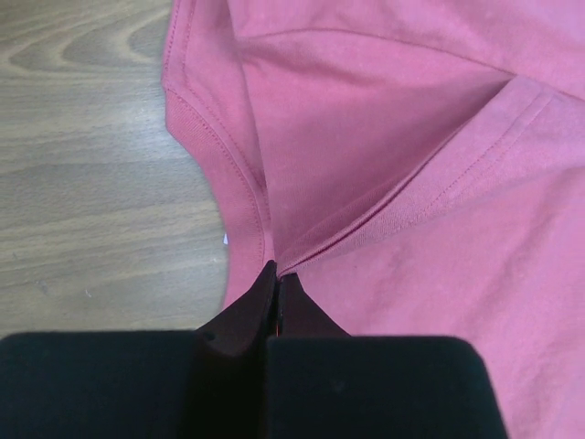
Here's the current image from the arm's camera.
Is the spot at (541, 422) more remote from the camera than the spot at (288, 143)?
yes
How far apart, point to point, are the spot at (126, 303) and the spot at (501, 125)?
Somewhere around 26.5 cm.
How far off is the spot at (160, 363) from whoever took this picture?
3.2 cm.
